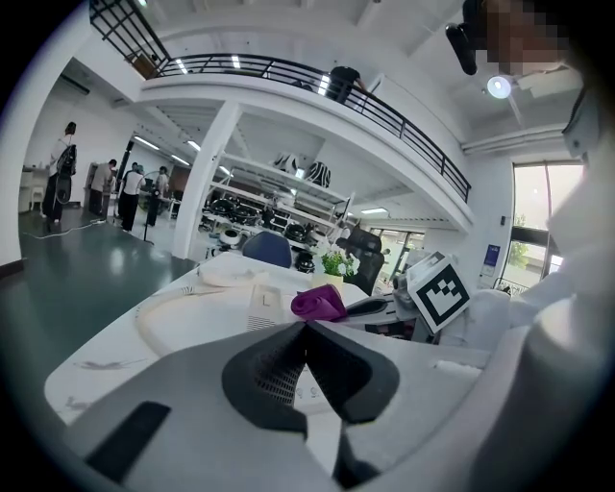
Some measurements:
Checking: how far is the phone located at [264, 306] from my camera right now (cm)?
The camera is 23.7 cm from the phone located at [264, 306].
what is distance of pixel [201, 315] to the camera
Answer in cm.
22.2 cm, roughly.
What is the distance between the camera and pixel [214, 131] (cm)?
It's roughly 143.1 cm from the lens.
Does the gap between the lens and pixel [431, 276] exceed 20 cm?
no
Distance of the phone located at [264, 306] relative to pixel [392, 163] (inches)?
Somewhere around 99.7 in.
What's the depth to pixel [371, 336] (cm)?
Roughly 8.0 cm from the viewpoint.
